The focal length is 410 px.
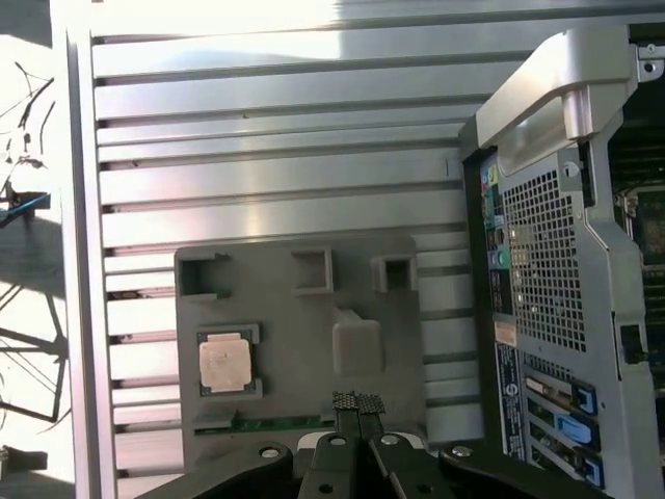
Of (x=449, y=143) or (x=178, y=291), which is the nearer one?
(x=178, y=291)

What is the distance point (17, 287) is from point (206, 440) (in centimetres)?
113.1

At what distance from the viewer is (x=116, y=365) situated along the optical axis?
36.5cm

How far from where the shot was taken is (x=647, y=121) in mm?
358

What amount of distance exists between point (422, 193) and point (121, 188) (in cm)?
27.6

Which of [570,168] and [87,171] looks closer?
[570,168]

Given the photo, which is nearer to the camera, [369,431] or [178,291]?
[369,431]

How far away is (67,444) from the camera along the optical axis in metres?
1.15

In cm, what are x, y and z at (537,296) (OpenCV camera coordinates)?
(14.2, 2.9, 28.3)

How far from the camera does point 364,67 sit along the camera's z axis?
38.3 cm

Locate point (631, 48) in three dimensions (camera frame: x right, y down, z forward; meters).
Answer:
(0.159, -0.110, 0.216)

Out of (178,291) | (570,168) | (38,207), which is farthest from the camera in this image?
(38,207)

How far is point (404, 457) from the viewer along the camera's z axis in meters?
0.10

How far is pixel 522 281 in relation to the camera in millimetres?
305

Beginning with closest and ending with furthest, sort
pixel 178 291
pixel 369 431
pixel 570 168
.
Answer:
pixel 369 431
pixel 570 168
pixel 178 291

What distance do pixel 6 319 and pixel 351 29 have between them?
1.28 meters

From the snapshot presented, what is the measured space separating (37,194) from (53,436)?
68.8cm

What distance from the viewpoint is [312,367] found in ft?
1.19

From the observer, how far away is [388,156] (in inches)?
14.96

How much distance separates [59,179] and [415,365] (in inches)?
14.32

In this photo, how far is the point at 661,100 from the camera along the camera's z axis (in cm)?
30.5

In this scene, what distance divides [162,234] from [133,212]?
3.4cm

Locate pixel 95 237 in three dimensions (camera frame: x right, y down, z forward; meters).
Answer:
(-0.215, -0.015, 0.370)
